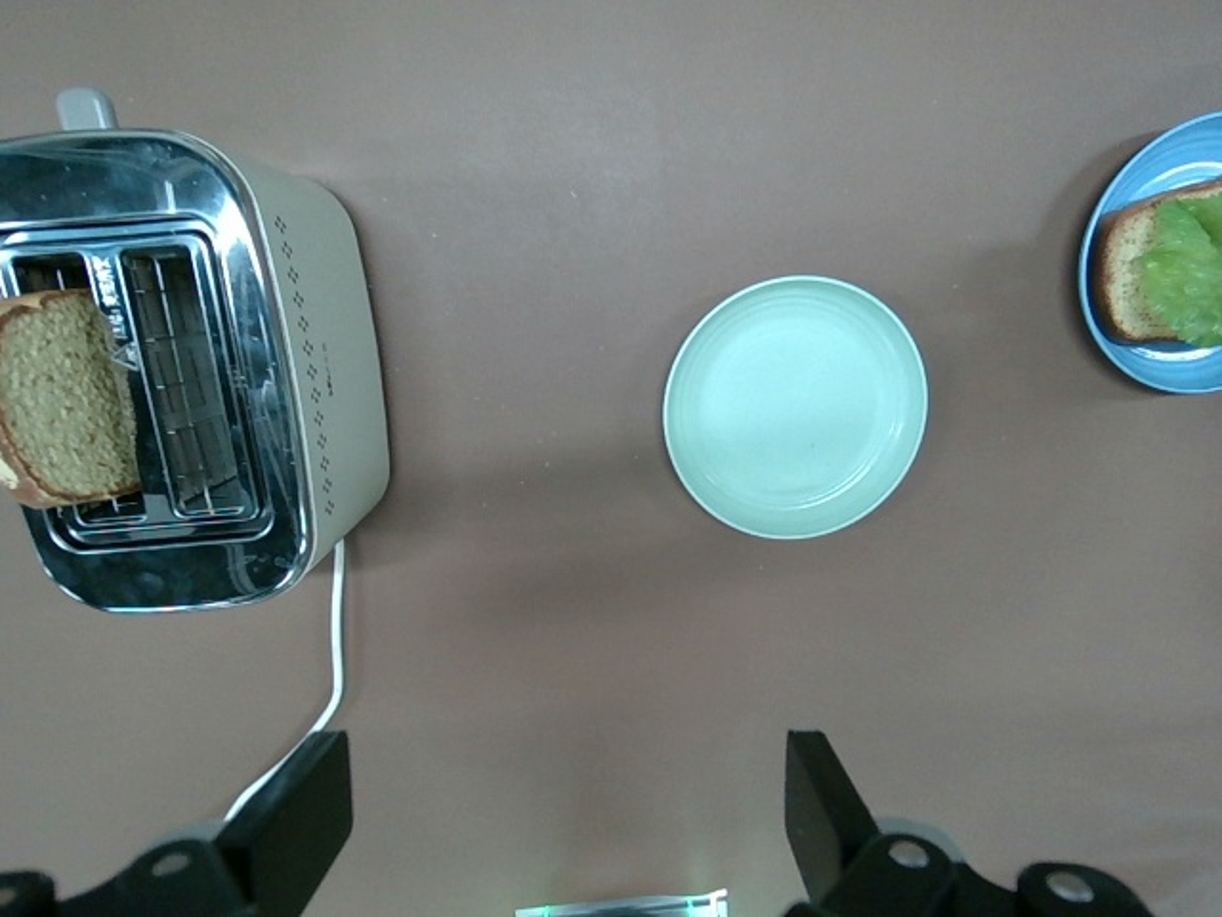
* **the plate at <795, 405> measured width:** 7.9 inches
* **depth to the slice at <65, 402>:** 14.4 inches
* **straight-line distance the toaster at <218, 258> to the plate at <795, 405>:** 15.6 inches
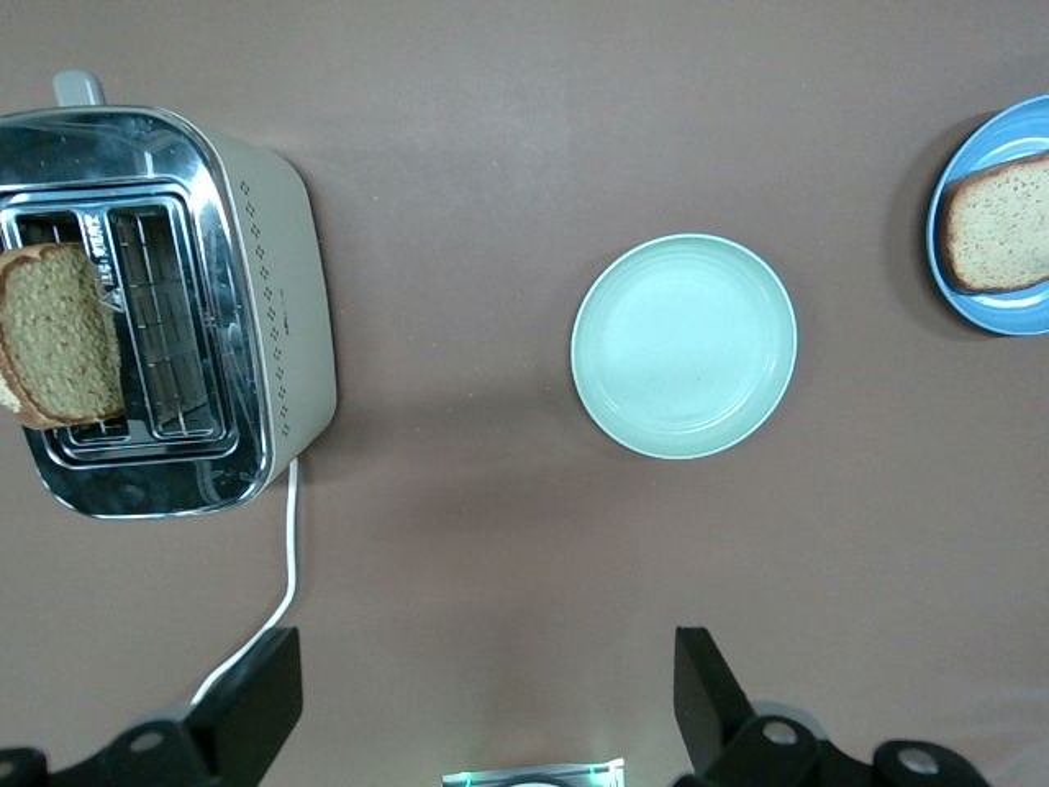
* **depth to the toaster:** 14.4 inches
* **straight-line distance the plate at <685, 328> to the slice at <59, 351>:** 18.1 inches
